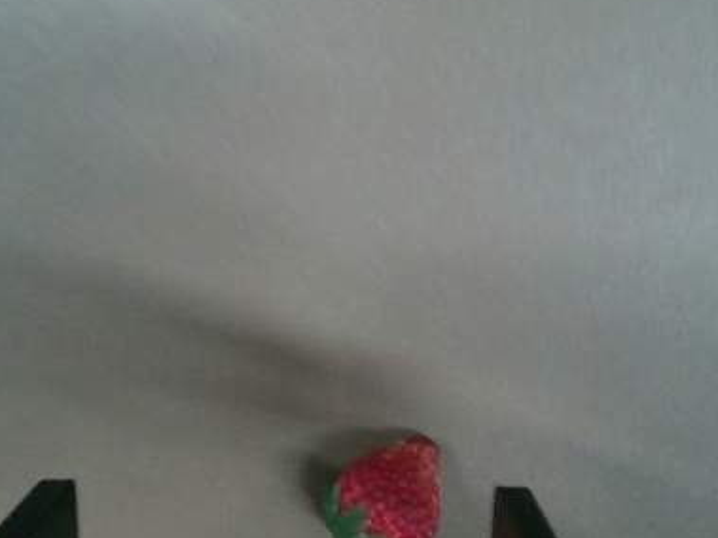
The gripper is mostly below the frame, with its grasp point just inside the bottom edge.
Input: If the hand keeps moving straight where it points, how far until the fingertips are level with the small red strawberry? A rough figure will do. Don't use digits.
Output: twenty-two millimetres
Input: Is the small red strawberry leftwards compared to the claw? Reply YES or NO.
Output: NO
